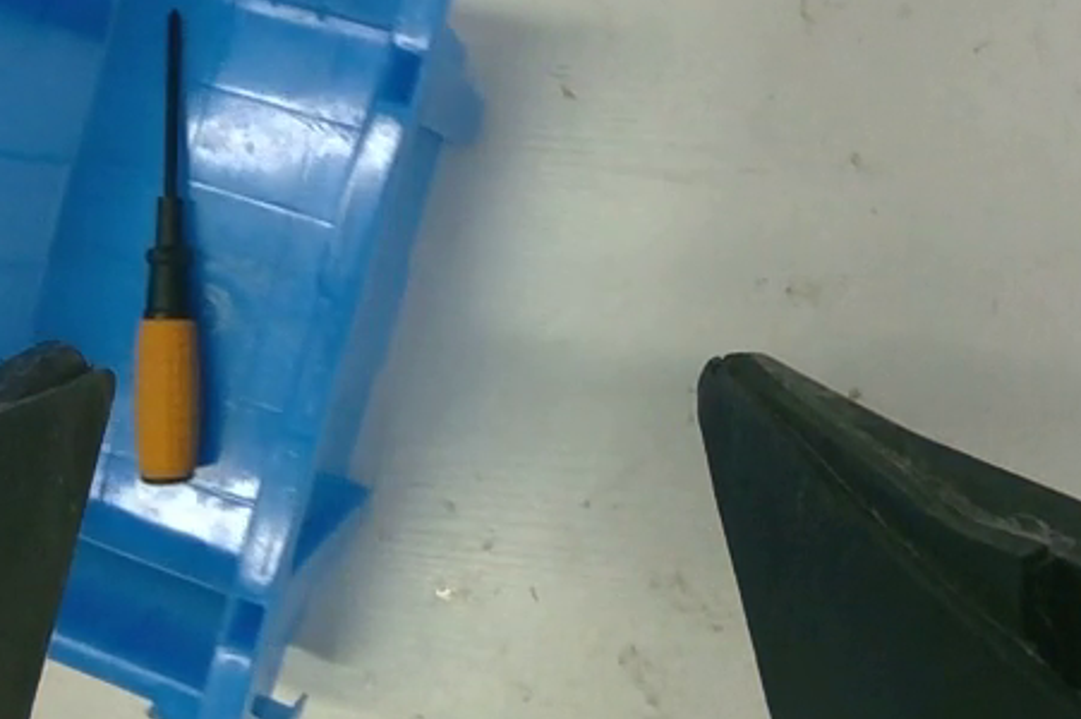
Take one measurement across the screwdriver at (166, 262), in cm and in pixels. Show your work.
True size ≈ 15.9 cm
Endpoints: (166, 20), (166, 482)
Apparent size = 482 - 20 = 462 px
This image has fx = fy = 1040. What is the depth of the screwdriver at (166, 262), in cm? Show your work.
Depth = focal length * true size / apparent size = 1040 * 15.9 / 462 = 35.8 cm
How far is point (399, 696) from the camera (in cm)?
35.6
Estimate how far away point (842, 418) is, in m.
0.11
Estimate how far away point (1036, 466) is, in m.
0.32
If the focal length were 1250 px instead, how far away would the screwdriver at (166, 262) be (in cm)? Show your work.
Depth = focal length * true size / apparent size = 1250 * 15.9 / 462 = 43.0 cm
